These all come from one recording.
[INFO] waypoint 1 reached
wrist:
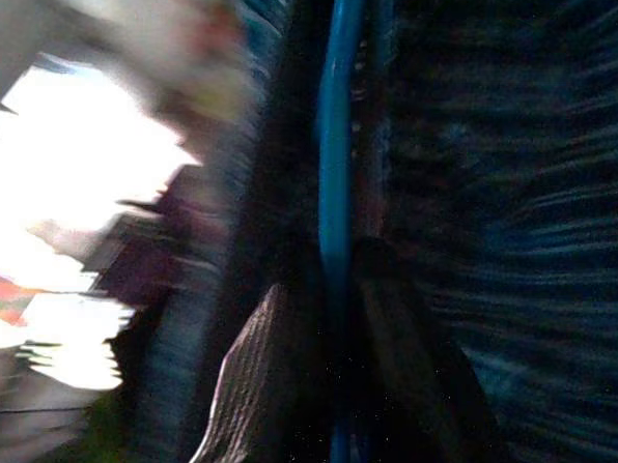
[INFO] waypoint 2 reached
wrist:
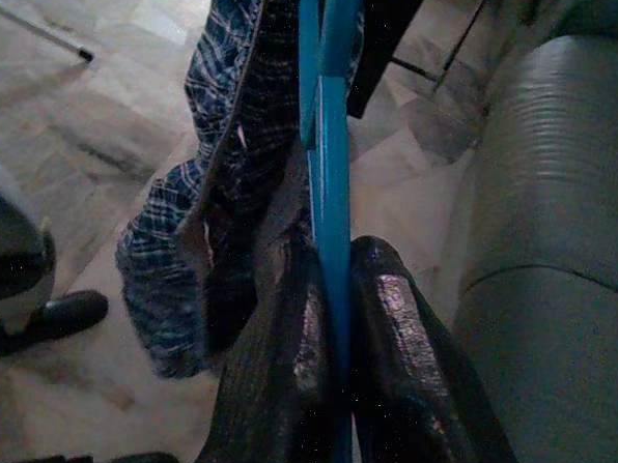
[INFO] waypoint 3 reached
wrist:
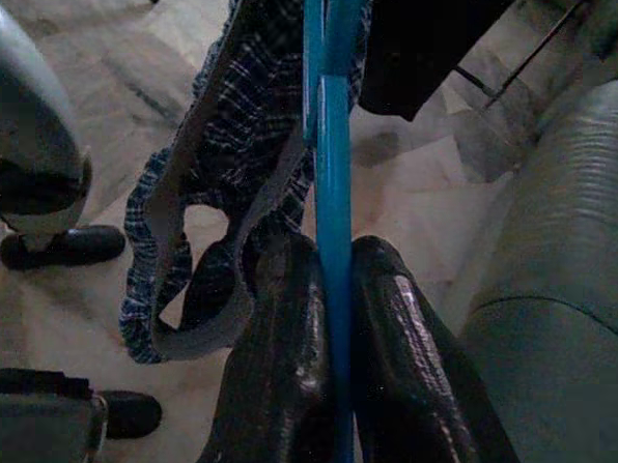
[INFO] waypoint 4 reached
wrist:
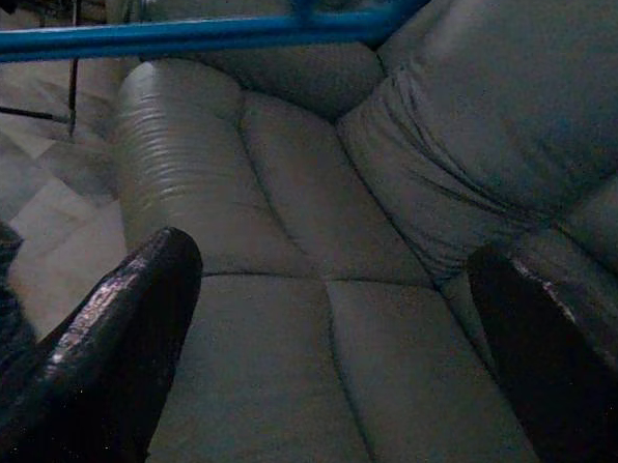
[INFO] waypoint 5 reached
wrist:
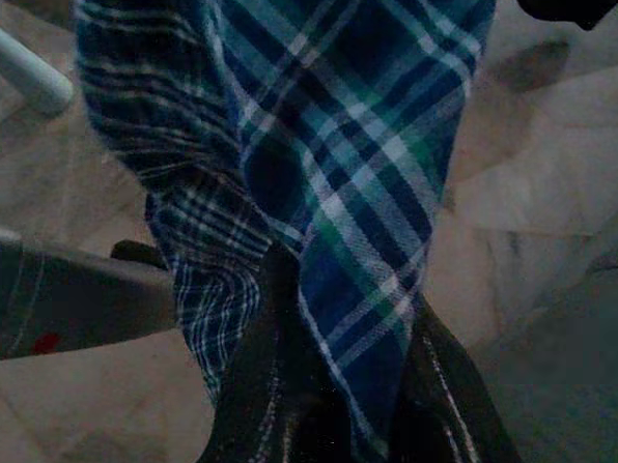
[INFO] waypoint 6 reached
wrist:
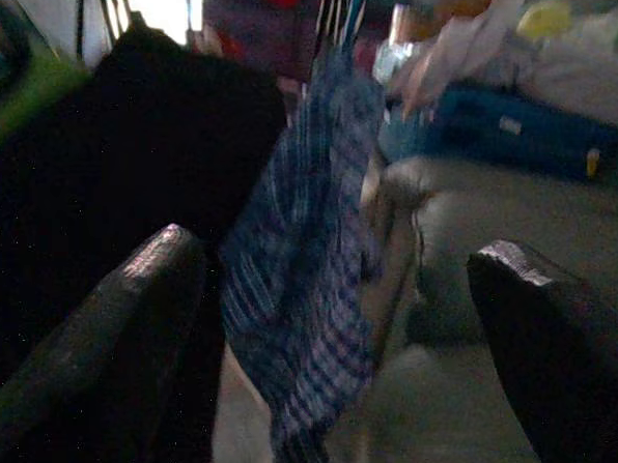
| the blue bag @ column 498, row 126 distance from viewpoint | 0.859 metres |
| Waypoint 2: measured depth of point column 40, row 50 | 0.987 metres |
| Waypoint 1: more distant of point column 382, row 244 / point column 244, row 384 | point column 382, row 244 |
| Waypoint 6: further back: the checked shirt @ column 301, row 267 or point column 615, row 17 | point column 615, row 17 |
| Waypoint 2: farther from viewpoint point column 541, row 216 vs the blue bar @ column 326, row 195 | point column 541, row 216 |
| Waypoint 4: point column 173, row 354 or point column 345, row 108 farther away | point column 345, row 108 |
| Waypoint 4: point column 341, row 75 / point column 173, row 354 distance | 0.977 metres |
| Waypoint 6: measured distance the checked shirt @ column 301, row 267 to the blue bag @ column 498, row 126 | 0.645 metres |
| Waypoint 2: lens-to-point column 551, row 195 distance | 0.569 metres |
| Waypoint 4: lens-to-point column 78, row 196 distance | 1.046 metres |
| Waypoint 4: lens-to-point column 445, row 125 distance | 0.807 metres |
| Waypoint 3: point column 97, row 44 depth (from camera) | 0.907 metres |
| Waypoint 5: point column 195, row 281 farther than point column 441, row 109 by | 0.090 metres |
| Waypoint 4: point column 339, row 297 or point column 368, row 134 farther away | point column 368, row 134 |
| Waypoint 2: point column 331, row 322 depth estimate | 0.074 metres |
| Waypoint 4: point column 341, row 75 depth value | 0.975 metres |
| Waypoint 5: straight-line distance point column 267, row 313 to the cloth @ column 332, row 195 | 0.021 metres |
